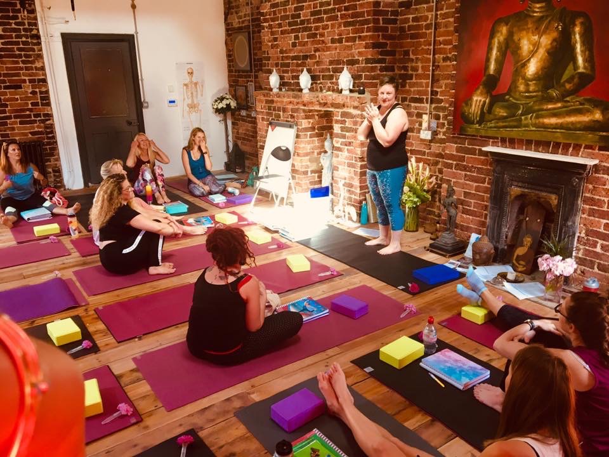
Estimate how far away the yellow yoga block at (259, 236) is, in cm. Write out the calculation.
Endpoints: (247, 236), (271, 236)
Physical size ≈ 25.4 cm
Size in pixels = 271 - 247 = 24 px
Focal length ≈ 490 px
Depth = focal length × physical size / size in pixels = 490 × 25.4 / 24 = 518.6 cm
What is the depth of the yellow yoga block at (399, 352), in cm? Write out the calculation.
Endpoints: (383, 361), (420, 342)
Physical size ≈ 24.9 cm
Size in pixels = √((420 - 383)² + (361 - 342)²) = 42 px
Depth = focal length × physical size / size in pixels = 490 × 24.9 / 42 = 290.5 cm
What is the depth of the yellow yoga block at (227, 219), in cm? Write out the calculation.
Endpoints: (214, 218), (238, 218)
Physical size ≈ 27.1 cm
Size in pixels = 238 - 214 = 24 px
Depth = focal length × physical size / size in pixels = 490 × 27.1 / 24 = 553.3 cm
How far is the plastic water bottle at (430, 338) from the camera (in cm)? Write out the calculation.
Endpoints: (428, 316), (433, 353)
Physical size ≈ 23.2 cm
Size in pixels = √((433 - 428)² + (353 - 316)²) = 37 px
Depth = focal length × physical size / size in pixels = 490 × 23.2 / 37 = 307.2 cm
